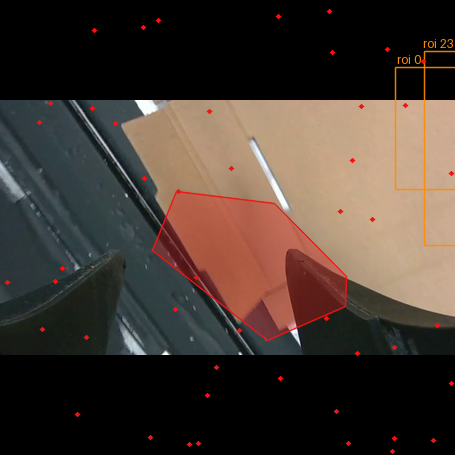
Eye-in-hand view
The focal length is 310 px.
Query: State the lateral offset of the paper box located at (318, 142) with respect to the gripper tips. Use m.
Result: right: 0.067 meters
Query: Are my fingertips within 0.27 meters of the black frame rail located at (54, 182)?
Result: yes
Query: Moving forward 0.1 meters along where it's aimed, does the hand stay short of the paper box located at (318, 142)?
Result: no
